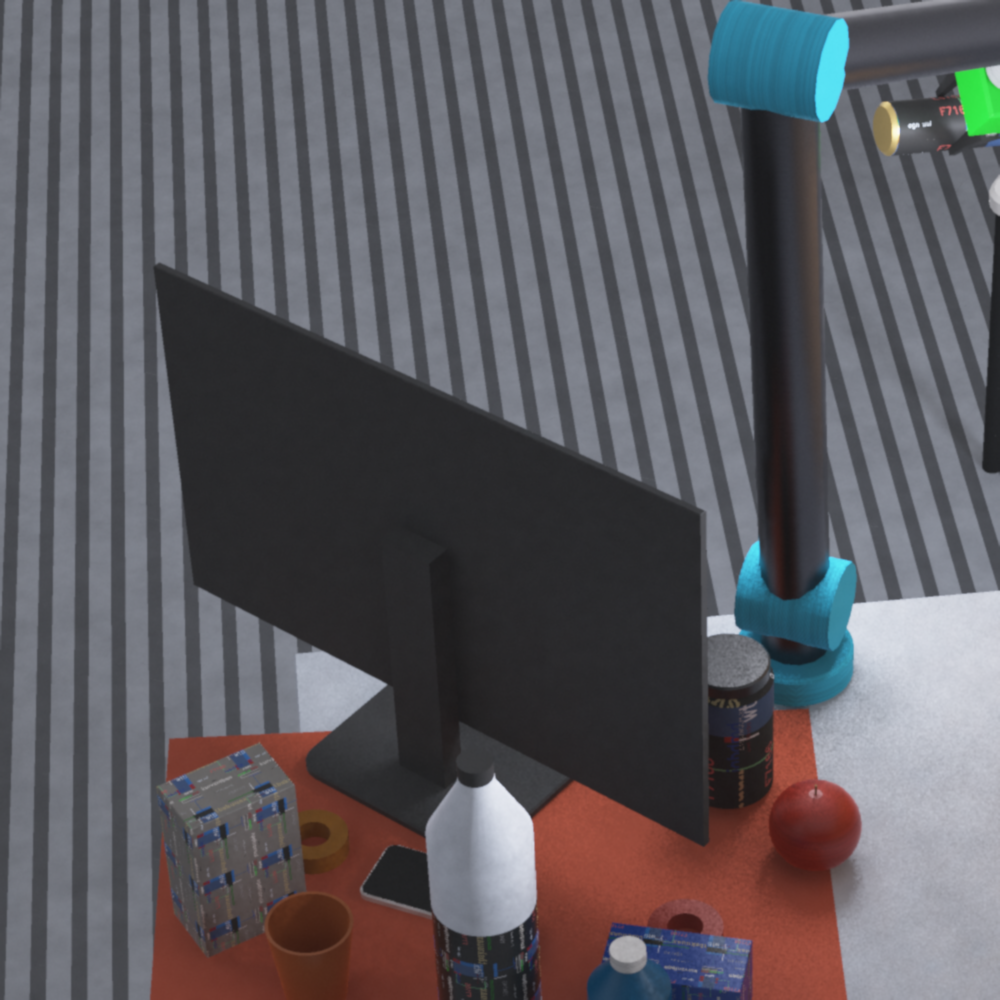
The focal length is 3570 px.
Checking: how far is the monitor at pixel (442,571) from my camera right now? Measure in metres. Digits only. 3.13
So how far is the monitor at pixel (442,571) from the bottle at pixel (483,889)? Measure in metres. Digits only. 0.35
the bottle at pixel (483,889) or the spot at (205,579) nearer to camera bottle at pixel (483,889)
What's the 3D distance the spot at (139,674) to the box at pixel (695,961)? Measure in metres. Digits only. 1.85
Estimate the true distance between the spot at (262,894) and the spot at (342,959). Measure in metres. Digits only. 0.12
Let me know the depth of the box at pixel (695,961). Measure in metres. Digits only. 3.02
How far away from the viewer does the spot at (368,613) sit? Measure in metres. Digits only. 3.26
